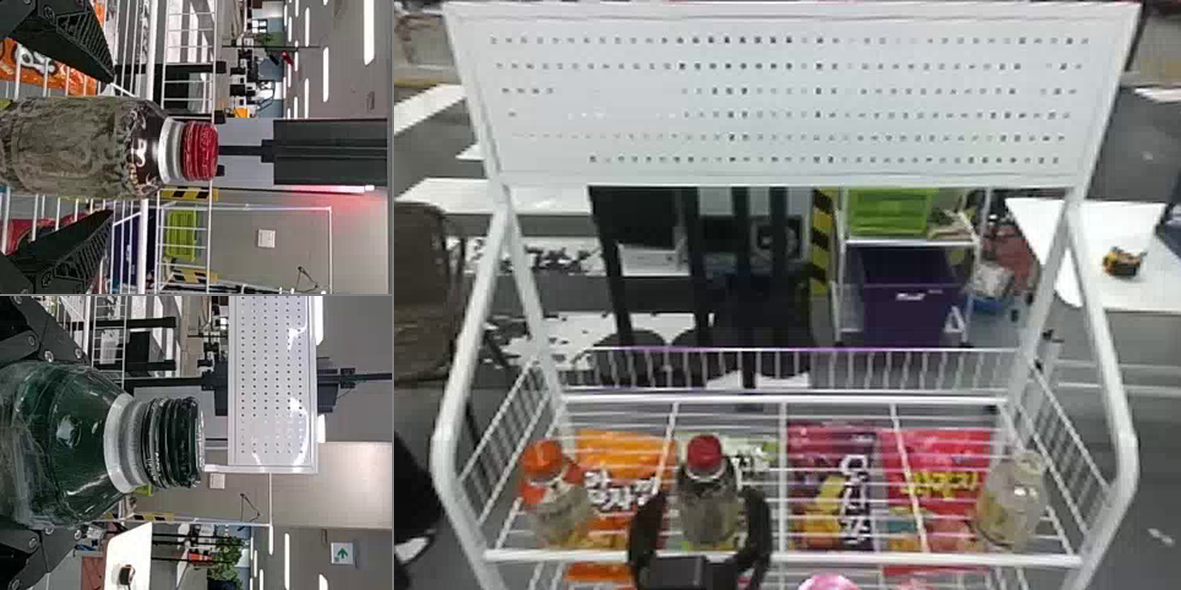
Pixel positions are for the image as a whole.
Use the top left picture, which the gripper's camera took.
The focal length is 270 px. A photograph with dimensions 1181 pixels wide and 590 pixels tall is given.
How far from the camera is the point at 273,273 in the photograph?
6.089 feet

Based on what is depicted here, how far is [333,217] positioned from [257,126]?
0.858 m

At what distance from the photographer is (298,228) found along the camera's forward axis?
183.8cm

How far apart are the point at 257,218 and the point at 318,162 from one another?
83.9cm

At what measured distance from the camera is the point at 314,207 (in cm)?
177.1

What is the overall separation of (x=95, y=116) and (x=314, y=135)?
1323 mm

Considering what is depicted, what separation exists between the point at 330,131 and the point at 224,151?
0.552 meters

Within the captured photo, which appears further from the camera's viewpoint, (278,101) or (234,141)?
(278,101)

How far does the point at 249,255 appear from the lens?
1.911m

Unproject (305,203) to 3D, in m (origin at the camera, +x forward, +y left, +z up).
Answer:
(1.851, -0.792, -0.411)

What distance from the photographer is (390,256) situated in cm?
32.5

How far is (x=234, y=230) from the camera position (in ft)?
6.399

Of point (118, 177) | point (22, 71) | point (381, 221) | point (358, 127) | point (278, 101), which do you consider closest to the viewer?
point (118, 177)

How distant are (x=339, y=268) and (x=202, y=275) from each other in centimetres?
97.3

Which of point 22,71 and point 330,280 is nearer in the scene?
point 22,71

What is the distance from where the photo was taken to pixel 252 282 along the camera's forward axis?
6.191 ft

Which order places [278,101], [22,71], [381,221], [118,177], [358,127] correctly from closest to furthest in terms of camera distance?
[118,177] < [22,71] < [358,127] < [381,221] < [278,101]

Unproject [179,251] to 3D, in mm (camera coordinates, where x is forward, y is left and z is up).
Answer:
(1753, 104, -687)

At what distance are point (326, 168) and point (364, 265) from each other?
102.5 centimetres

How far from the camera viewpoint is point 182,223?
1764 millimetres

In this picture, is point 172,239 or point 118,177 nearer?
point 118,177

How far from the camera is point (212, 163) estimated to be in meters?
0.163

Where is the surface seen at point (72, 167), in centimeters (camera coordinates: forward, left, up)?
(14.7, 6.5, -1.1)
